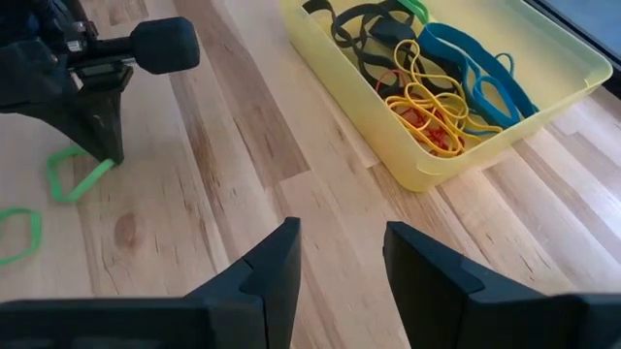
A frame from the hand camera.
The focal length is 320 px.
### What is the remaining forward travel for the fingers to reach the shallow translucent yellow plastic bin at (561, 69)? I need it in m. Use a full sentence.
Only counting the approach direction, the shallow translucent yellow plastic bin is forward of the fingertip plane by 0.196m.

### In the wrist cam view, is the shallow translucent yellow plastic bin up or down from where the gripper points, and by how much? I need it in m. Use a full sentence.
Viewed through the wrist-mounted camera, the shallow translucent yellow plastic bin is displaced vertically from the gripper's boresight by 0.048m up.

### I need to line up with the shallow translucent yellow plastic bin. How far sideways? I need it in m. Use a full sentence.
The left/right displacement of the shallow translucent yellow plastic bin relative to the tool tip is 0.204m right.

